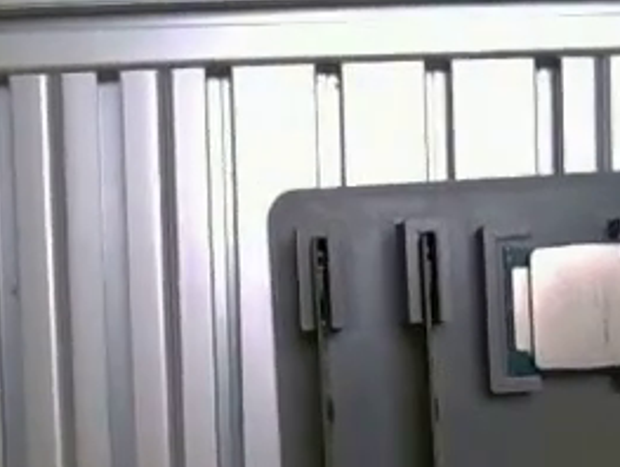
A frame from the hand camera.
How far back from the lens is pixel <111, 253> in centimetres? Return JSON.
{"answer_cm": 34.0}
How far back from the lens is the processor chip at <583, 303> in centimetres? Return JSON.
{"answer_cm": 31.9}
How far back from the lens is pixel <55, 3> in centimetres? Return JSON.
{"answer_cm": 34.3}
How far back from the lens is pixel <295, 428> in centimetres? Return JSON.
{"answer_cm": 32.8}
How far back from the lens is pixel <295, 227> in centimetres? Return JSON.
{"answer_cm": 33.4}
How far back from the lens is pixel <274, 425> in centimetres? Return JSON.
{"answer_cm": 33.0}
